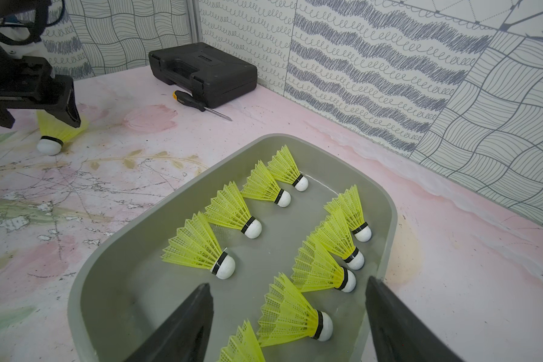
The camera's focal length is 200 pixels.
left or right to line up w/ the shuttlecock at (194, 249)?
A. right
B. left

B

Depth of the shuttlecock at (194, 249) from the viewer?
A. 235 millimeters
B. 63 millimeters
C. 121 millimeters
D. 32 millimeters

A

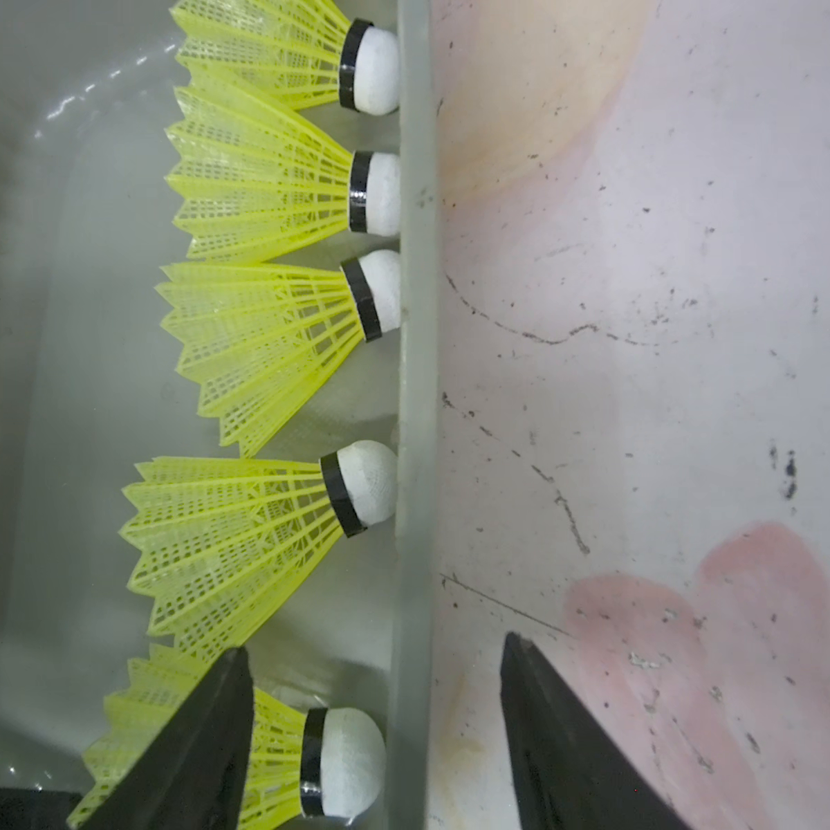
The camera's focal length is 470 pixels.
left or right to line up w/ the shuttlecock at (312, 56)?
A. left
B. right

A

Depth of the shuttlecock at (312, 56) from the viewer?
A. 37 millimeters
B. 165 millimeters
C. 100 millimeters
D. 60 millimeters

B

